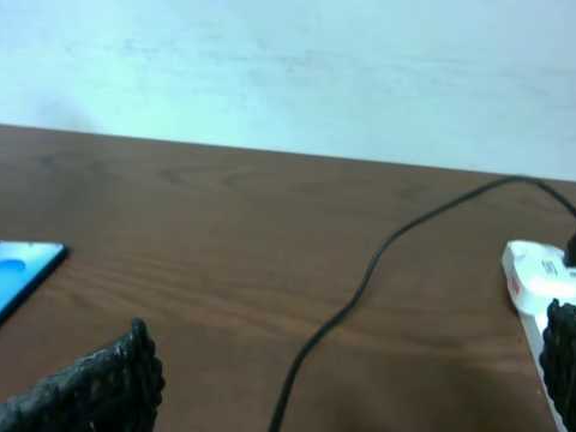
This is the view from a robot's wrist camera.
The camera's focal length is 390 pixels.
Operator: gripper has to go left to reach the phone? Answer yes or no.
Robot: Yes
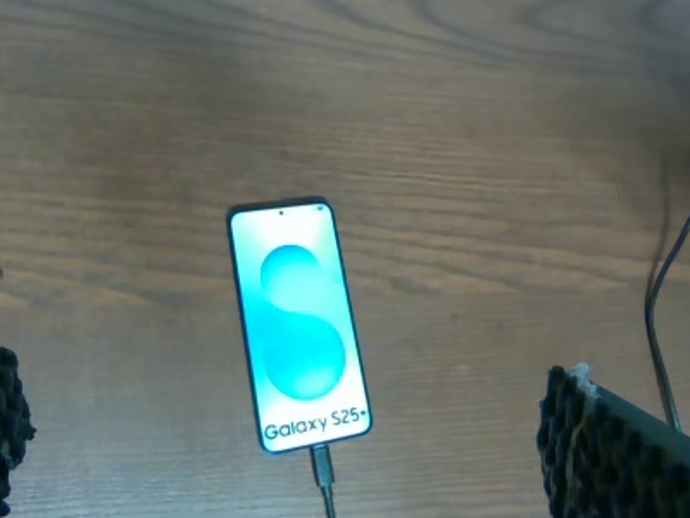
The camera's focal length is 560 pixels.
Operator: gripper has to go left to reach the phone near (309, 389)? Answer yes or no.
Robot: No
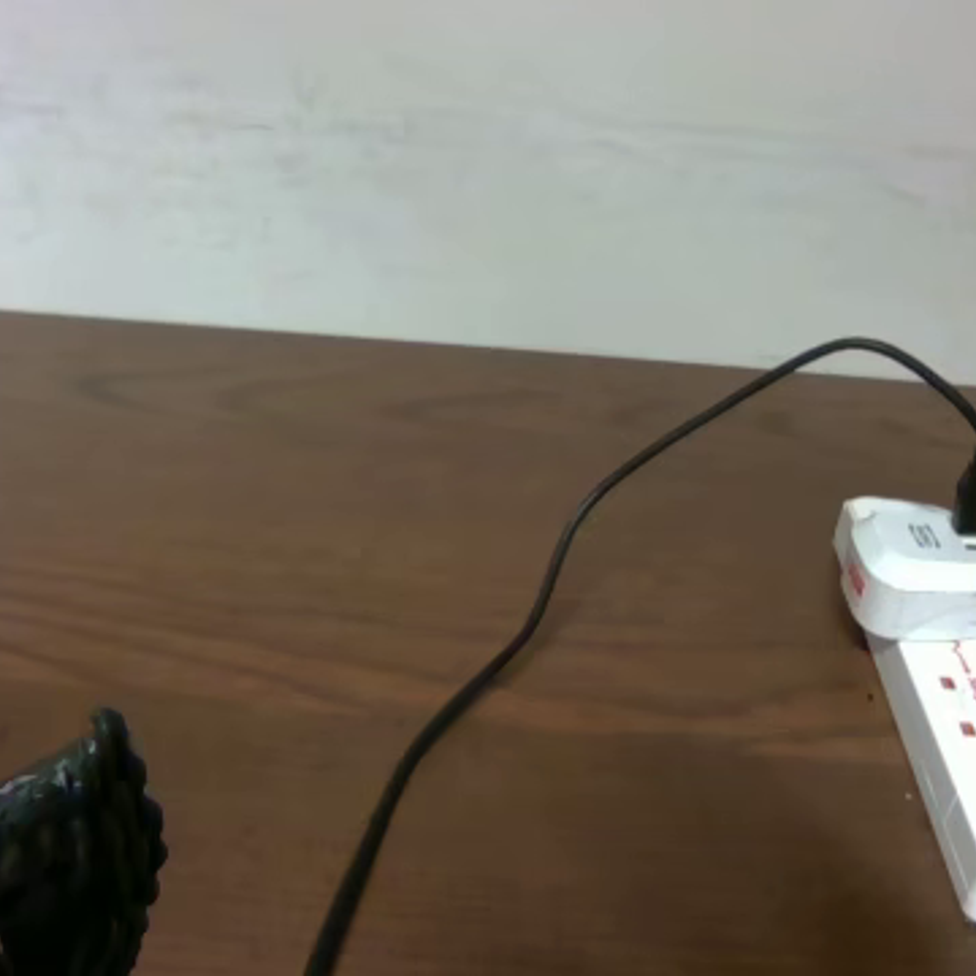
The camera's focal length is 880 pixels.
Operator: gripper has to go left to reach the power strip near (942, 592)? Answer yes or no.
Robot: No
